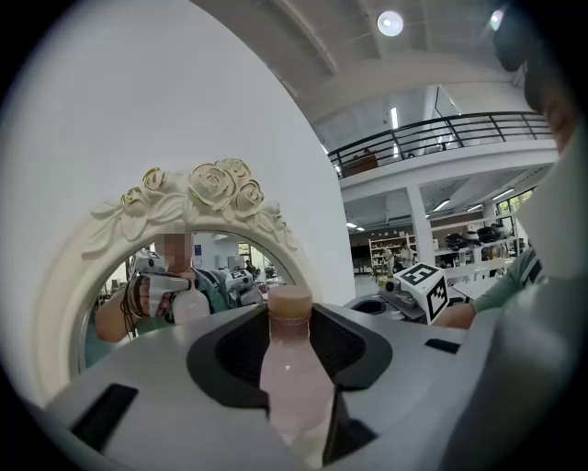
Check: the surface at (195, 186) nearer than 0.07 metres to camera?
no
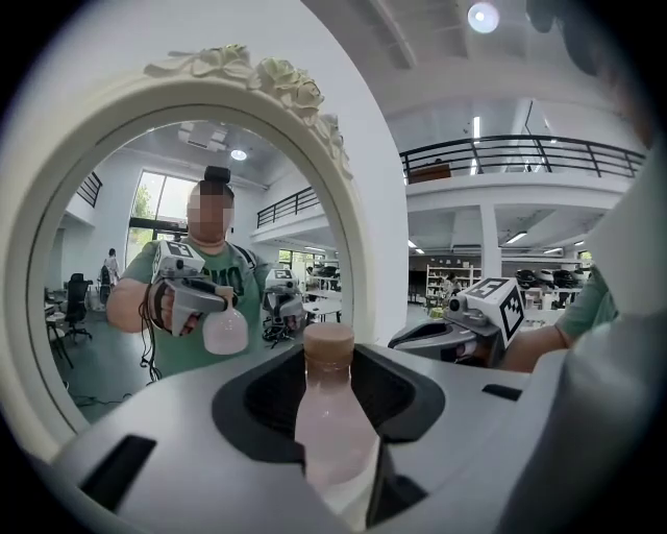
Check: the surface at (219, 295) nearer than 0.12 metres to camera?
no
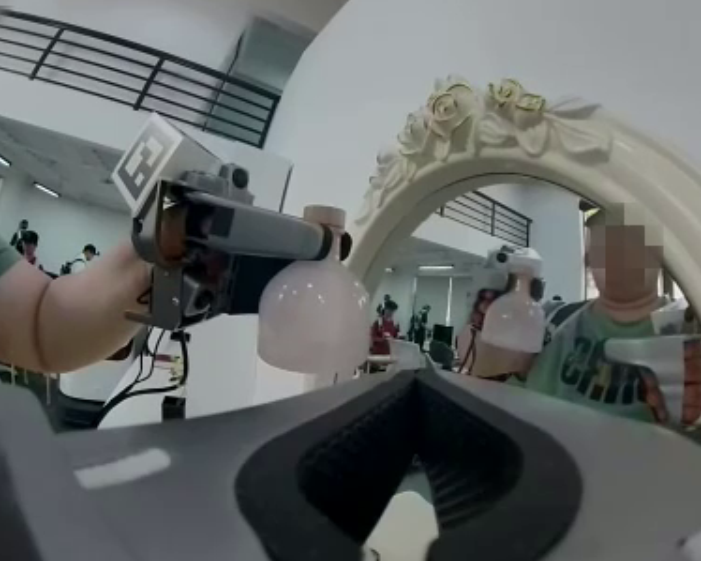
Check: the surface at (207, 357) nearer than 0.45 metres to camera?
no
